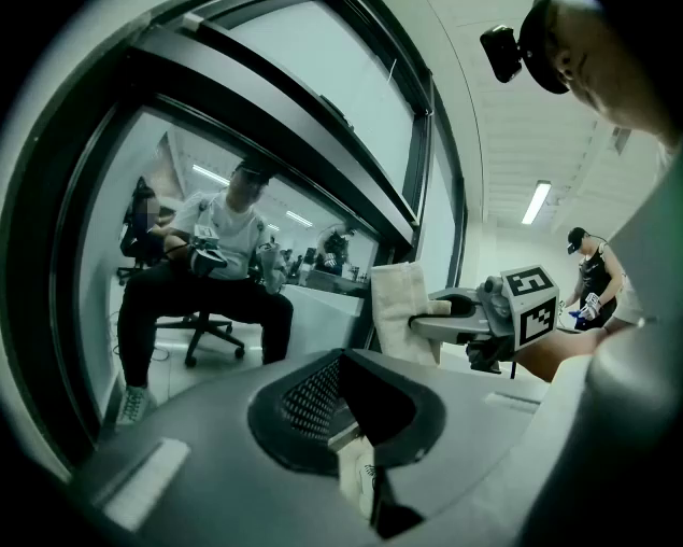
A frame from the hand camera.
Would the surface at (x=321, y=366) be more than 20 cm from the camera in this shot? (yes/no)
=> no
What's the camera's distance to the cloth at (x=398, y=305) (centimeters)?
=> Along the camera's viewing axis, the cloth at (x=398, y=305) is 19.3 cm out.
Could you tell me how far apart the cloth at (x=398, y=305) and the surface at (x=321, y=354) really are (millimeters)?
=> The estimated distance from the surface at (x=321, y=354) to the cloth at (x=398, y=305) is 128 mm.
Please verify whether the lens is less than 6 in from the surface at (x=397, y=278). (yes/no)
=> no
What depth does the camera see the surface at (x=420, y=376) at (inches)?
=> Seen from the camera, the surface at (x=420, y=376) lies at a depth of 2.6 in.
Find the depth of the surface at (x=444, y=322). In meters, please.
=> The surface at (x=444, y=322) has a depth from the camera of 0.174 m.
